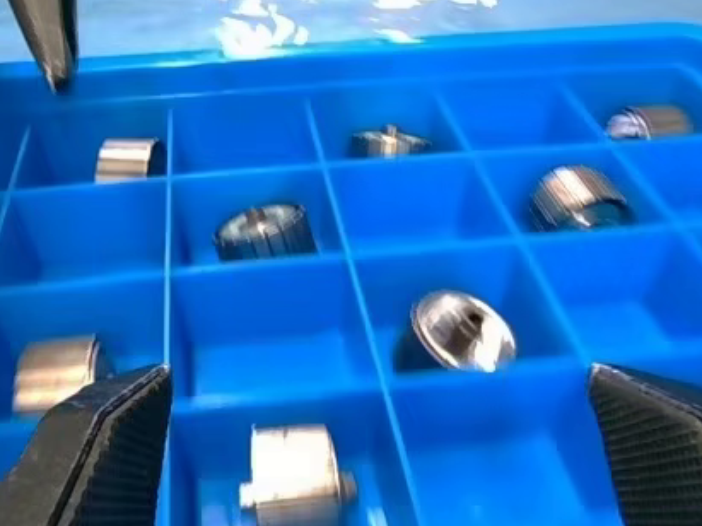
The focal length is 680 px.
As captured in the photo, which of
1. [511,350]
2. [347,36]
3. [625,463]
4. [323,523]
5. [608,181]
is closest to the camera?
[625,463]

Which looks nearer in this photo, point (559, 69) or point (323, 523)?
point (323, 523)

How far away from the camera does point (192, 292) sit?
197 millimetres

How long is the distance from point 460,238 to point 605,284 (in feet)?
0.173

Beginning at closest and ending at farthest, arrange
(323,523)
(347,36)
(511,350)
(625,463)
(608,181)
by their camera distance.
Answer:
(625,463) < (323,523) < (511,350) < (608,181) < (347,36)

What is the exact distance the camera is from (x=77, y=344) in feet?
0.571

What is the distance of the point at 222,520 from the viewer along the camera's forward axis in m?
0.169

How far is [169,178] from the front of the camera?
0.735 ft

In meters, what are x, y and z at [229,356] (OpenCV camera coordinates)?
(-0.038, 0.029, 0.209)

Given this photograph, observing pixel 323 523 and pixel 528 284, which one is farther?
pixel 528 284

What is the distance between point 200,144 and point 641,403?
0.679 feet

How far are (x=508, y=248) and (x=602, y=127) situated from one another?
112mm

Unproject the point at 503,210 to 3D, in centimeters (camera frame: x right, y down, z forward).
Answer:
(4.9, -1.7, 22.7)

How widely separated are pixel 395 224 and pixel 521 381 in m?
0.091

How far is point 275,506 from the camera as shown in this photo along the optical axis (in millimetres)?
147

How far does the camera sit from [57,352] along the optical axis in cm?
17.0

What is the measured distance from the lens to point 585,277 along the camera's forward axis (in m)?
0.225

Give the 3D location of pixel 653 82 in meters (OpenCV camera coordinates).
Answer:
(0.123, -0.073, 0.289)

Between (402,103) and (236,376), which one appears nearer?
(236,376)

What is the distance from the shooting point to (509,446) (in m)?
0.189

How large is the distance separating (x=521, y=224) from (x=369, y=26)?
0.746 ft

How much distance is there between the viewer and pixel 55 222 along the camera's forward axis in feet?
0.724

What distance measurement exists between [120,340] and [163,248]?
44mm
